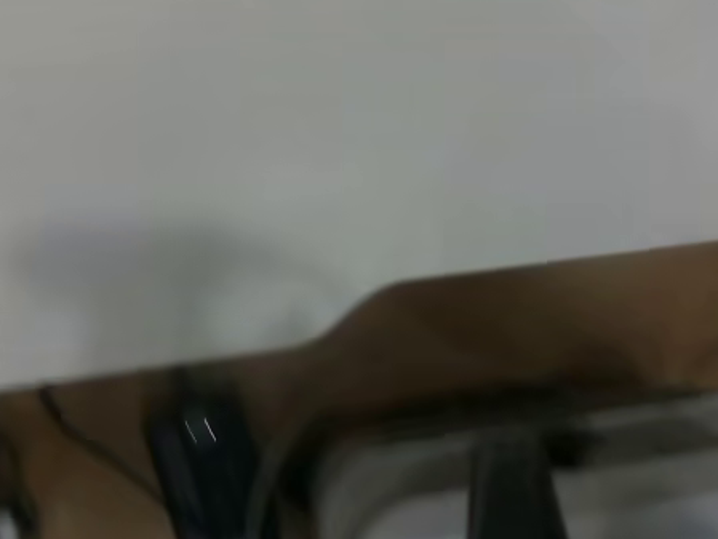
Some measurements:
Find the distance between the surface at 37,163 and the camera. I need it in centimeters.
45.0
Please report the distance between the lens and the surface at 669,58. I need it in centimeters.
49.8
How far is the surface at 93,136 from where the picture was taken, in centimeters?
45.4
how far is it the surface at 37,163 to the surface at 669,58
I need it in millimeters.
312
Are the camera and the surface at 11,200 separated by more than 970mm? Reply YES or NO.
NO
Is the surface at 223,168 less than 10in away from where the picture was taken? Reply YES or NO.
NO
